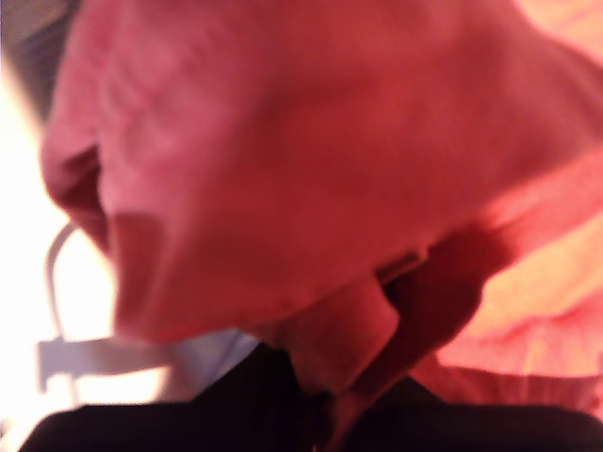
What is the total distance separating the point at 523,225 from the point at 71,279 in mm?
165

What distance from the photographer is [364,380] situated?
86 mm

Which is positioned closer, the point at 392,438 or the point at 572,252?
the point at 392,438

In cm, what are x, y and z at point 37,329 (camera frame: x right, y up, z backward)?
(-10.2, -3.9, -16.3)

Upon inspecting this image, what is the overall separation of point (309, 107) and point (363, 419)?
0.290 ft

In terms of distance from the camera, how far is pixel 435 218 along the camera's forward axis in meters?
0.14

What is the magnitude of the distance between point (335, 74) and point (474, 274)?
0.264ft

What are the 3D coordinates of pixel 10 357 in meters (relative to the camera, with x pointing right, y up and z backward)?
(-0.114, -0.051, -0.165)

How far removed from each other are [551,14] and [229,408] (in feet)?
0.55

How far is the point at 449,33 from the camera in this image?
14.4 centimetres

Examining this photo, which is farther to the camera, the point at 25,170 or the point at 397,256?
the point at 25,170

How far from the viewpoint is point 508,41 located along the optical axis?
14.9 centimetres

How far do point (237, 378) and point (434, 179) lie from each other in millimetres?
88

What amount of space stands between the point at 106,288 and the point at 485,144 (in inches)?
5.67

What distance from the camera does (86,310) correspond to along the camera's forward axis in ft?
0.53

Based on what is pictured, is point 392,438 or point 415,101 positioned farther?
point 415,101

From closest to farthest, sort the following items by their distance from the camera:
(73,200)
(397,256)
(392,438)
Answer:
(392,438) → (397,256) → (73,200)

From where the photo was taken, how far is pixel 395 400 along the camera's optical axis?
0.08 metres

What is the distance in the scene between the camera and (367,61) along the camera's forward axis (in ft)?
0.45

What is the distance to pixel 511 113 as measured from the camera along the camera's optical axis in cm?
14.5

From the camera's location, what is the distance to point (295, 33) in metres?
0.13

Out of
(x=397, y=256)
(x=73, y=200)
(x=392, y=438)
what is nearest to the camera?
(x=392, y=438)

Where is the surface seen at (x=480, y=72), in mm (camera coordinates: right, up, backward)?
(58, 52, -145)
